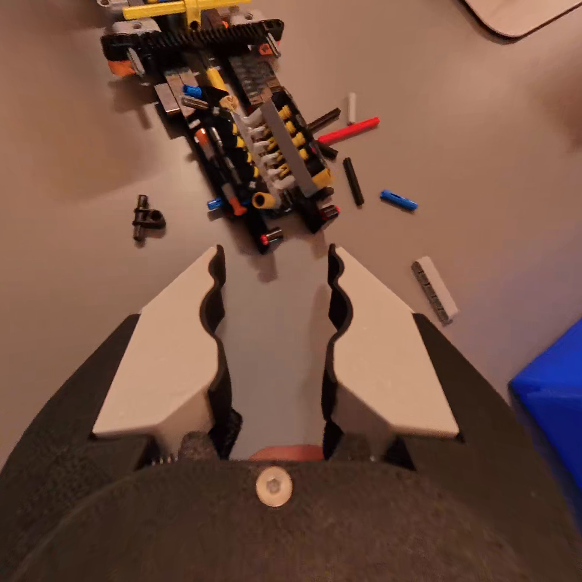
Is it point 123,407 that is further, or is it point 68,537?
point 123,407

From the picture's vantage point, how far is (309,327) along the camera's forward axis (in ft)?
0.54

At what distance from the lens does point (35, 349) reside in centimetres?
13.2

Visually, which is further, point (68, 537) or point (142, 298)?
point (142, 298)

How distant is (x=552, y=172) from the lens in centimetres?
23.2

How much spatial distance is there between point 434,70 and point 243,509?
0.950ft

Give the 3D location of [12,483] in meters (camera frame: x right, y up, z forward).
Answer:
(-0.049, -0.033, 0.052)

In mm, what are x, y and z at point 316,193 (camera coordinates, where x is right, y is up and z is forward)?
(13, 54, 162)

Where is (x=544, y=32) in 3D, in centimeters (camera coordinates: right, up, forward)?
(22.0, 22.8, 26.3)

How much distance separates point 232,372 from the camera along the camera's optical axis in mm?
151

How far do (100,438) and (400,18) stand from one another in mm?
315

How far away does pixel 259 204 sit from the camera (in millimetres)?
140

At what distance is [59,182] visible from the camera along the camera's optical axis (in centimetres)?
14.6

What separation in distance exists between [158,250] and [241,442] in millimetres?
103

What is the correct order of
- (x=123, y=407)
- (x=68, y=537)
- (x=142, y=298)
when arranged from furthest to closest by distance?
(x=142, y=298) > (x=123, y=407) > (x=68, y=537)

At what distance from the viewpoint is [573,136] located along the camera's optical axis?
24.5cm

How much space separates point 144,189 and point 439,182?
7.33 inches

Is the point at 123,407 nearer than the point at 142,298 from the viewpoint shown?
Yes

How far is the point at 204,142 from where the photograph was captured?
15.1cm

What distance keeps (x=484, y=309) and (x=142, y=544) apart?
208mm

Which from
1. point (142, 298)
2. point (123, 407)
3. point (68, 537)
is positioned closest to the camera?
point (68, 537)

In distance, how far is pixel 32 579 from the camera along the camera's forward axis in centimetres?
4.0

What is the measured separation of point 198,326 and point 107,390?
2.6 centimetres
